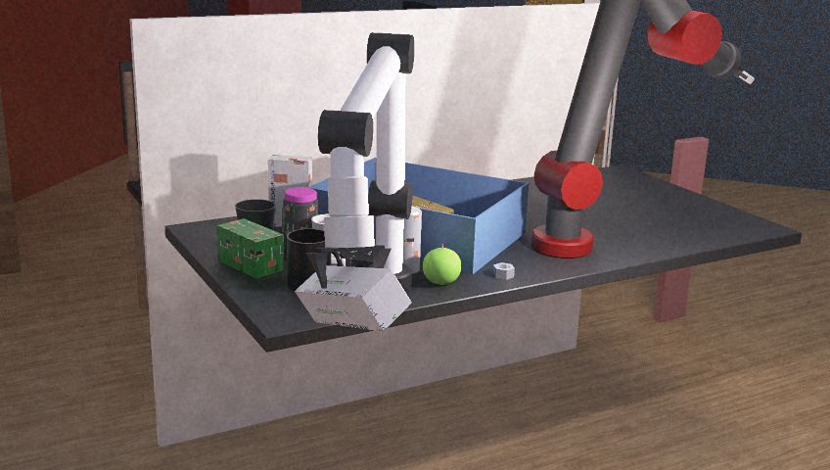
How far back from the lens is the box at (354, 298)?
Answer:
Approx. 4.8 ft
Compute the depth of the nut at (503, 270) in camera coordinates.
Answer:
Approx. 6.5 ft
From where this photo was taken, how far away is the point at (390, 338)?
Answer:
Approx. 9.2 ft
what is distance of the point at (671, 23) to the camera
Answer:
Approx. 6.6 ft
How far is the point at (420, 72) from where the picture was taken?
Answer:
Approx. 8.5 ft
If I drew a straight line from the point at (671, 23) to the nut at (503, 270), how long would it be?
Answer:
Approx. 2.0 ft
